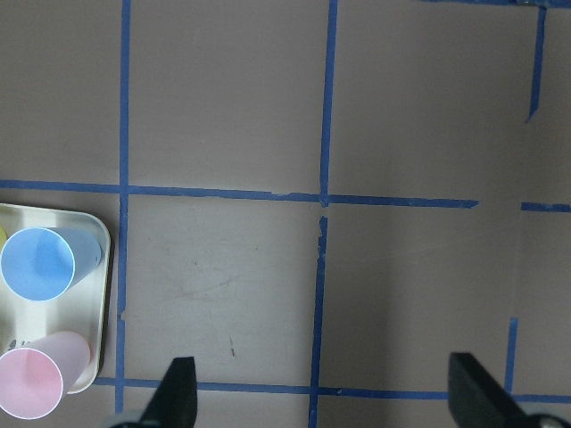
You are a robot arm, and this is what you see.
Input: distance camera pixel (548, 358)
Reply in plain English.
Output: Close to 51.4 cm.
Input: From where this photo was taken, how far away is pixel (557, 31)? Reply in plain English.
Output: Close to 48.2 cm.
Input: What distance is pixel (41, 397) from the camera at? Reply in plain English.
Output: Maybe 45.4 cm.
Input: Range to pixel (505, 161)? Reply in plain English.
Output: That's 49.4 cm.
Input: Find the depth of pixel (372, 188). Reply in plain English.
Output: It's 49.6 cm away.
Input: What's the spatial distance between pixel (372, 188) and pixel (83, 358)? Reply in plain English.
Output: Estimated: 39.5 cm.
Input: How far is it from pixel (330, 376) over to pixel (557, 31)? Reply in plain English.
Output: Somewhere around 49.3 cm.
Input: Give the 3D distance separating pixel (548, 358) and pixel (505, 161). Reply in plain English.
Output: Straight line: 25.1 cm.
